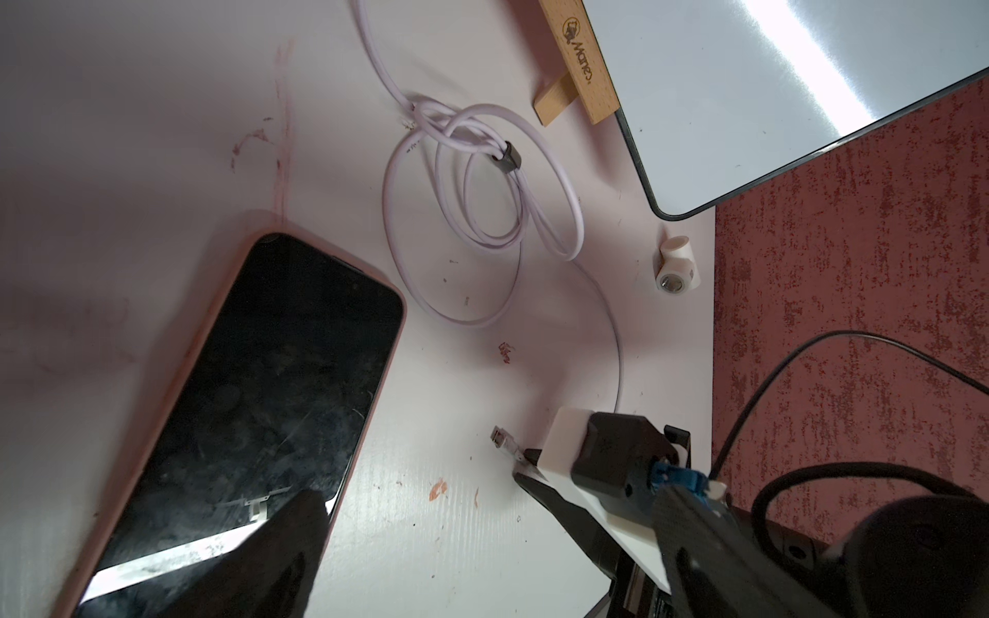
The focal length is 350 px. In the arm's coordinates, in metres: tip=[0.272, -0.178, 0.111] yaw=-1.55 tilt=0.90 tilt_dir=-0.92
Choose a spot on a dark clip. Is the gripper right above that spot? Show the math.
Dark clip: at (508, 157)
Where the gripper would land: (347, 426)
Offset right in the image ~ 0.099 m
Offset up in the image ~ 0.143 m
Image right, in the arm's axes = (cos(yaw), sin(yaw)) = (cos(-1.55), sin(-1.55)) = (0.021, -1.000)
Image up, in the arm's axes = (-sin(yaw), cos(yaw)) = (1.000, 0.021)
Move = offset right * image right + offset up * image up = 0.099 * (0.021, -1.000) + 0.143 * (1.000, 0.021) = (0.145, -0.096) m
New position = tip + move = (0.272, -0.178) + (0.145, -0.096) = (0.417, -0.274) m
Length of the move = sqrt(0.145**2 + (-0.096)**2) = 0.174 m
Lined up (within 0.02 m)? 0.174 >= 0.02, so no
